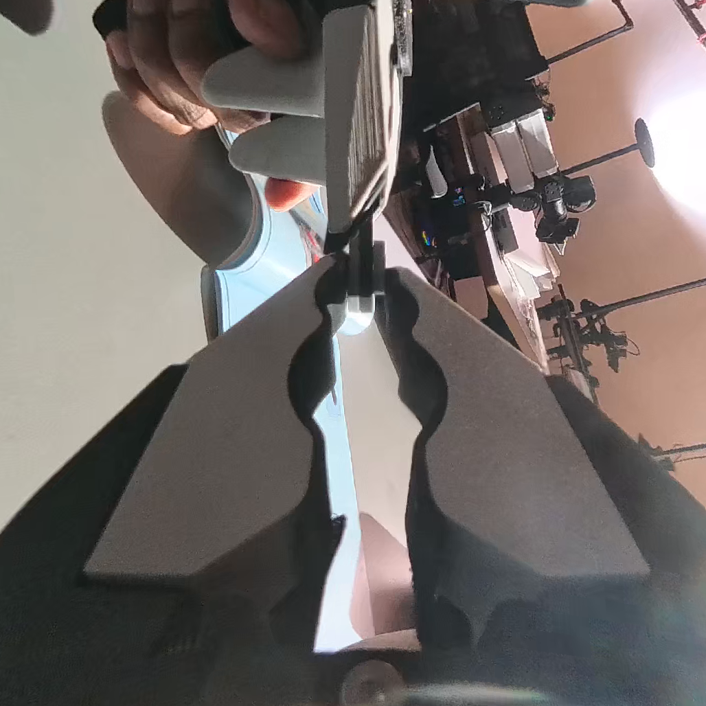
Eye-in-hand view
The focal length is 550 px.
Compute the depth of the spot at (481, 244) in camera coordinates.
127.6 cm
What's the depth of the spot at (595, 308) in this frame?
319.6 cm
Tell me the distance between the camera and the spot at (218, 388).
9.2 cm
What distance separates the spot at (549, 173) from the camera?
126.7 cm
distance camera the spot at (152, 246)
24.9 cm
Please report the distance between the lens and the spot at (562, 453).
8.1 cm
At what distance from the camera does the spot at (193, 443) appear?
8.3 cm
